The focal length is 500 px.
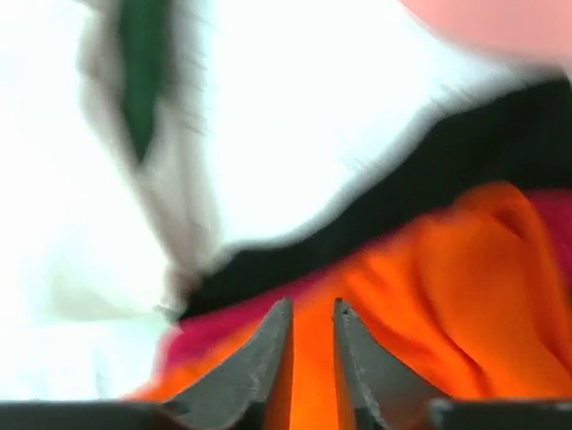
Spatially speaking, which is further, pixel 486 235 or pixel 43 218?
pixel 43 218

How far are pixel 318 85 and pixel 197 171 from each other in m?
0.085

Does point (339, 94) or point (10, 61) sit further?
point (10, 61)

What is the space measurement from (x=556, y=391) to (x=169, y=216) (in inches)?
7.92

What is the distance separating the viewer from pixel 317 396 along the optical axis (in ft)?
0.603

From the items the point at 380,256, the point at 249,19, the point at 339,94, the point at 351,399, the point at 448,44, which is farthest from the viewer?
the point at 249,19

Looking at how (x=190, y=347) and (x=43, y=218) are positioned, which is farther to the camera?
(x=43, y=218)

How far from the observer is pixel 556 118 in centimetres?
19.2

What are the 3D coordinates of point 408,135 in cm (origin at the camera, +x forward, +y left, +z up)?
(23.2, -5.8, 3.7)

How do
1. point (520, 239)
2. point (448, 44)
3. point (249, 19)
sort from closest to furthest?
point (520, 239) → point (448, 44) → point (249, 19)

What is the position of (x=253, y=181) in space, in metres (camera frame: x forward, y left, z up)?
(0.270, 0.017, 0.018)

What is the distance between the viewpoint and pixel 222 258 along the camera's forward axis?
279 millimetres

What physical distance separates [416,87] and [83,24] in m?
0.168

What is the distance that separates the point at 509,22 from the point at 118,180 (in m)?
0.189

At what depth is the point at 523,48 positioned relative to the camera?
0.612 ft

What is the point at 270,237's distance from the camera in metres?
0.266

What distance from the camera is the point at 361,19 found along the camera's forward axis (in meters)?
0.242

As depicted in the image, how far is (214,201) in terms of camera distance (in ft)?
0.924

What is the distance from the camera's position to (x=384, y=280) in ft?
0.571

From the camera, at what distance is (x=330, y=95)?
250 mm

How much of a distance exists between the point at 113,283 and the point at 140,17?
141 millimetres

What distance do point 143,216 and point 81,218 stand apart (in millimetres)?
35

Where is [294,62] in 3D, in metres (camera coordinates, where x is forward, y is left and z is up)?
(0.259, -0.005, 0.078)
